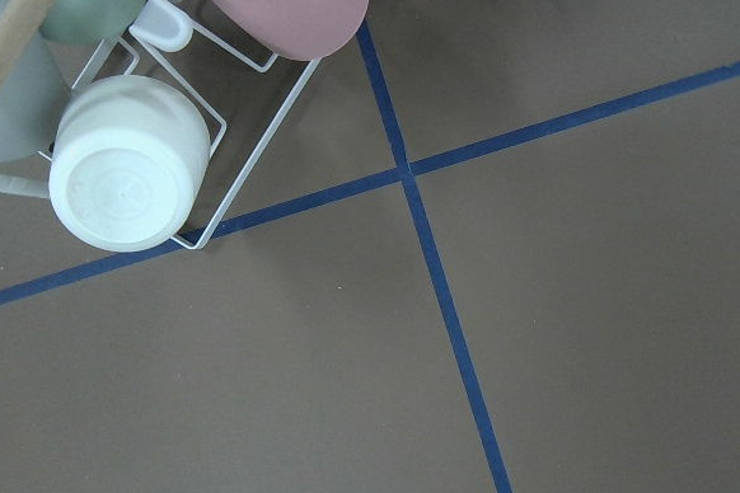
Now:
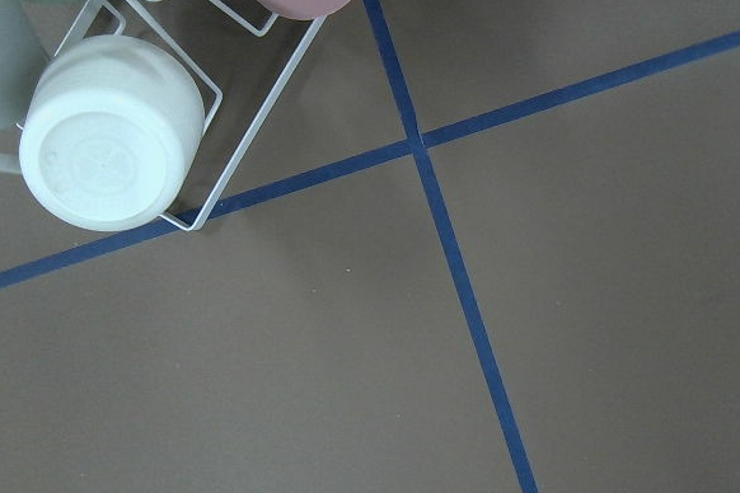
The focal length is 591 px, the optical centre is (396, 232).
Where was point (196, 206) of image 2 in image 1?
[200, 227]
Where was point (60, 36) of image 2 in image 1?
[79, 68]
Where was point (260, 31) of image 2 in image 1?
[262, 67]
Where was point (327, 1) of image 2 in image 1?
[323, 45]
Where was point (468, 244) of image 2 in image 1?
[451, 265]
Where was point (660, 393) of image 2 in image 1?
[629, 406]
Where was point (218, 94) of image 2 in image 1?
[222, 124]
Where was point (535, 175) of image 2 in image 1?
[514, 203]
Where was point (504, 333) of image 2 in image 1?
[483, 348]
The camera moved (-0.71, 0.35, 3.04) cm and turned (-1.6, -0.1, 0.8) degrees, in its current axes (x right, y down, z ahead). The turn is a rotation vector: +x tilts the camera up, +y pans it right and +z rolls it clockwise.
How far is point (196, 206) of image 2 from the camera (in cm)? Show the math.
In image 1: (200, 227)
Lens distortion: small
Without the rotation = (200, 227) rotated by (1.6, 0.1, -0.8) degrees = (201, 213)
Parallax in y = 213 - 206 = 7 px, too small to triangulate
Estimated depth ≈ 37.9 cm
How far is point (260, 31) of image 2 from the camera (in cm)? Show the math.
In image 1: (262, 67)
Lens distortion: small
Without the rotation = (262, 67) rotated by (1.6, 0.1, -0.8) degrees = (260, 51)
Parallax in y = 51 - 31 = 20 px
Pixels from centre = 51 - 232 = -181 px
Depth = (focal length · move down - pixels from centre · move ahead) / parallax = (591 · 0.35 - (-181) · 3.04) / 20 = (206.85 - (-550.24)) / 20 = 757.09 / 20 = 37.9 cm
